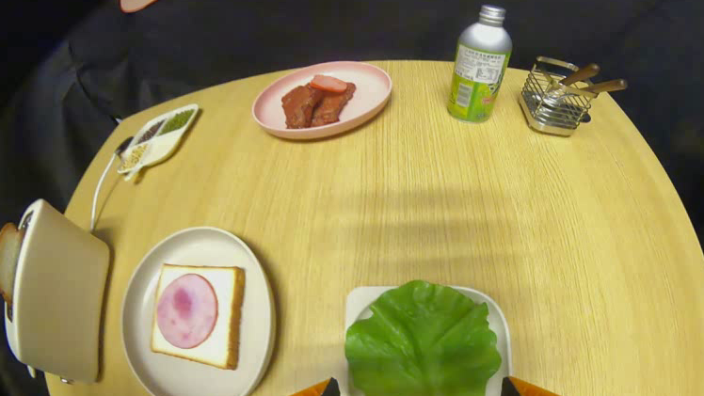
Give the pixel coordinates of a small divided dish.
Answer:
(157, 137)

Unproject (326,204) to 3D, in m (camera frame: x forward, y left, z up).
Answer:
(0.336, 0.028, -0.007)

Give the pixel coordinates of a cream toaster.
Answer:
(57, 293)

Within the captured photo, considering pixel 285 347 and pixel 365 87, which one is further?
pixel 365 87

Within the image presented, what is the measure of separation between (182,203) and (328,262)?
245 mm

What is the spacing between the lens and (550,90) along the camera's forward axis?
310 mm

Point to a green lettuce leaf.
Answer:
(424, 362)

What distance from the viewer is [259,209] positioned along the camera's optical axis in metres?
0.35

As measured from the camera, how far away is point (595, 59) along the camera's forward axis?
0.46m

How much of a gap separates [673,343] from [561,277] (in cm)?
17.9

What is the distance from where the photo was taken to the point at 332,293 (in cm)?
26.8

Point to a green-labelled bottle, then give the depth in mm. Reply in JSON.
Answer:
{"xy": [479, 65], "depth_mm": 306}

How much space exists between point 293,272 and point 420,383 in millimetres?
172

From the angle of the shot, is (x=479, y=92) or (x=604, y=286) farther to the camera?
(x=479, y=92)

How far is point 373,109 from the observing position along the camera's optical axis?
392 millimetres

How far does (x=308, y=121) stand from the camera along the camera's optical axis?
15.63 inches

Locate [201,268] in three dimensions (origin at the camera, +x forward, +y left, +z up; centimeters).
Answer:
(28.5, 15.8, -7.2)

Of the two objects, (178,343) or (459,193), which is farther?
(459,193)

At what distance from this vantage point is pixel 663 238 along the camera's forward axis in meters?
0.24

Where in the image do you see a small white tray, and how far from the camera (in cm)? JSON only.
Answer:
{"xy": [497, 314], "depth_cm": 22.2}

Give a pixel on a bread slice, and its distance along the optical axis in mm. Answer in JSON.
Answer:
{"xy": [229, 337], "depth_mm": 238}

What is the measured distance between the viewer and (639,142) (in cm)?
35.5

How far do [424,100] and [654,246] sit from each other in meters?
0.40
